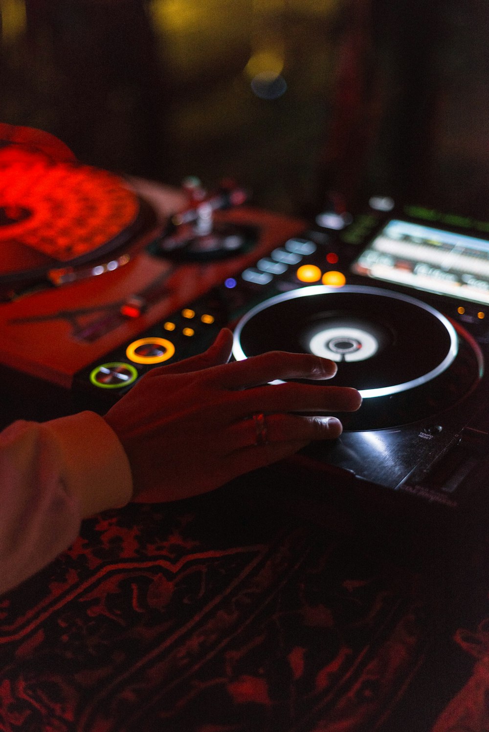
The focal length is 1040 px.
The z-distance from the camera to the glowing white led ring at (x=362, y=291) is 898mm.
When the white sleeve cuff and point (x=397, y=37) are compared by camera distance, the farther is point (x=397, y=37).
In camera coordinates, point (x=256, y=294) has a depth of 939mm.
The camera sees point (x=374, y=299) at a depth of 883mm.
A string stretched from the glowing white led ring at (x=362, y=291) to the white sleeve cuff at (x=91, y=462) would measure 307mm.
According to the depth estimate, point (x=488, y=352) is 845mm from the camera.
